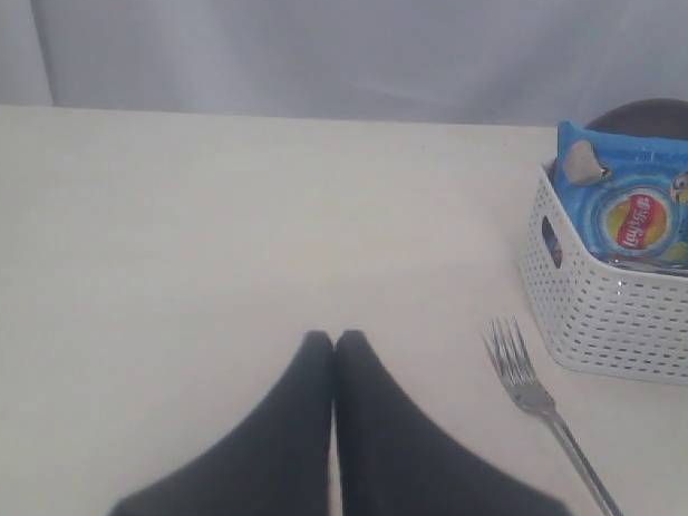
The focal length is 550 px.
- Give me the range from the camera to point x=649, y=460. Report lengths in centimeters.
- Estimated at 32.3cm.
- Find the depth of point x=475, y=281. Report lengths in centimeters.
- Somewhere near 43.7cm.
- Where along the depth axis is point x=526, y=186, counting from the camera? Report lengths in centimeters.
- I'd estimate 57.6cm.
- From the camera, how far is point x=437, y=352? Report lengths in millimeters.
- Somewhere near 371mm.
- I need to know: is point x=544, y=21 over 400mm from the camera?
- Yep.
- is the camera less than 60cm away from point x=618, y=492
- Yep.
